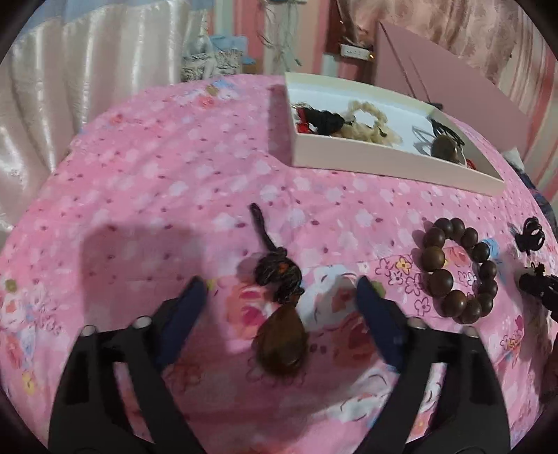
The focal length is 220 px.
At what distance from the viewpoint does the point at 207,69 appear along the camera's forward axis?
50.2 cm

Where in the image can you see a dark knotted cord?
(277, 272)

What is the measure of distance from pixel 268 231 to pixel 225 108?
206 millimetres

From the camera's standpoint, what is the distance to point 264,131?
223 millimetres

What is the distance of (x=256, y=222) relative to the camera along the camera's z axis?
14.6 centimetres

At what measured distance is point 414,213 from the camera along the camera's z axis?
163 millimetres

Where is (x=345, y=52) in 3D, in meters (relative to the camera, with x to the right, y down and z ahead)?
(0.318, -0.818, 0.764)

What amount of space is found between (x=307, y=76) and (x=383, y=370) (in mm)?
399

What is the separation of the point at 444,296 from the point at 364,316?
0.074m

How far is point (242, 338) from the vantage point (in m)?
0.098

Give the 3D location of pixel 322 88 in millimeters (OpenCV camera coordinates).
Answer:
(76, -237, 324)

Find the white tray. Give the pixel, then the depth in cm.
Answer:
[394, 162], 17.8 cm

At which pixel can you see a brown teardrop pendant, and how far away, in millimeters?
(281, 344), 94 millimeters

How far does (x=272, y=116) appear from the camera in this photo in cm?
24.9

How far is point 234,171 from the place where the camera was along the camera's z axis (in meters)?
0.177

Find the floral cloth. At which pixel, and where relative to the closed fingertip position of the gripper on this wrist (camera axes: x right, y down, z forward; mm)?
(157, 182), offset (-105, -70, 32)

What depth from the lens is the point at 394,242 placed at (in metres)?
0.143

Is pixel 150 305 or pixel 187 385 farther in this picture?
pixel 150 305

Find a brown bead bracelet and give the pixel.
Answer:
(459, 269)

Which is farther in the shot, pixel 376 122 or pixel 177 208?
pixel 376 122

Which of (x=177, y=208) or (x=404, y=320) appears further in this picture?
(x=177, y=208)

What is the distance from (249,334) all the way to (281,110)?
0.875 ft
